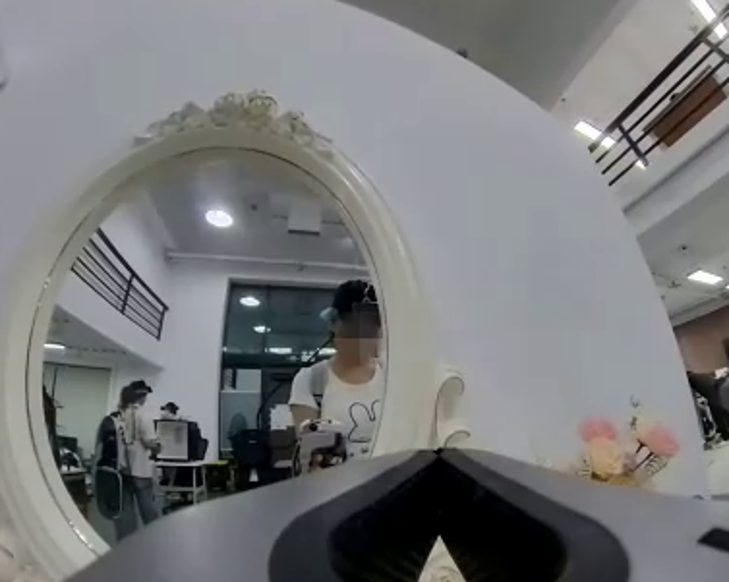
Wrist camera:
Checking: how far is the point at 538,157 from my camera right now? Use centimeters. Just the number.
69.5
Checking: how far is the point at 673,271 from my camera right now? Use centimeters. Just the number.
280.4
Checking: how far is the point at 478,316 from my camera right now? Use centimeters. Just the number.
41.4
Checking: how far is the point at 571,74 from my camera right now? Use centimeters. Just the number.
291.8
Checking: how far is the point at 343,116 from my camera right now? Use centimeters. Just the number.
55.7
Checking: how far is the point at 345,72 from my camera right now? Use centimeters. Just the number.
64.9
